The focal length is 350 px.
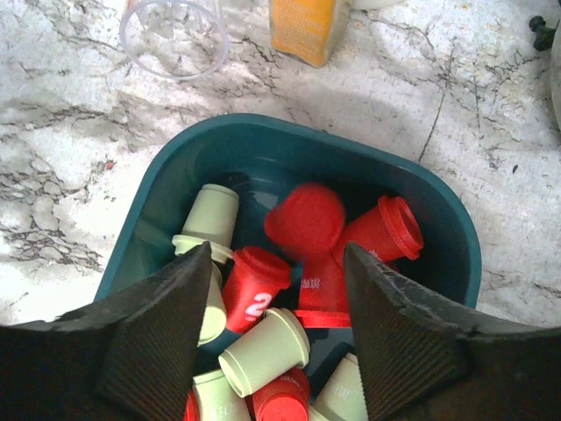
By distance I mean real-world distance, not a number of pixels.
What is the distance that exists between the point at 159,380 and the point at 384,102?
0.219 metres

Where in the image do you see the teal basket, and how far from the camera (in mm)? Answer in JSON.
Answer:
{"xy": [263, 132], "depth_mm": 173}

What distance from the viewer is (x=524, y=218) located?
22.7 centimetres

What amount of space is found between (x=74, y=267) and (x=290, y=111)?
0.177 m

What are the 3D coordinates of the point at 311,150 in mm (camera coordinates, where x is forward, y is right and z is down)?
(178, 15, -32)

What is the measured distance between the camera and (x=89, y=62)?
24.4 cm

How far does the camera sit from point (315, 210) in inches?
7.16

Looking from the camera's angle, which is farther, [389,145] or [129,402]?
[389,145]

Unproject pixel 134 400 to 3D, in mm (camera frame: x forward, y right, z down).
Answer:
(74, -32, 41)

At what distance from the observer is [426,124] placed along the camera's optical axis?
23.7cm

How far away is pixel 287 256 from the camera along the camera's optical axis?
0.711 feet

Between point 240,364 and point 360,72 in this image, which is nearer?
point 240,364

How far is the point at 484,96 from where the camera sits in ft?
0.787

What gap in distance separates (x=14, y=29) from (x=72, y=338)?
0.967ft

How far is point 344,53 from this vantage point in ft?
0.803

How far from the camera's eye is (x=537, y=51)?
0.245 m

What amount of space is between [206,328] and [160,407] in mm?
83
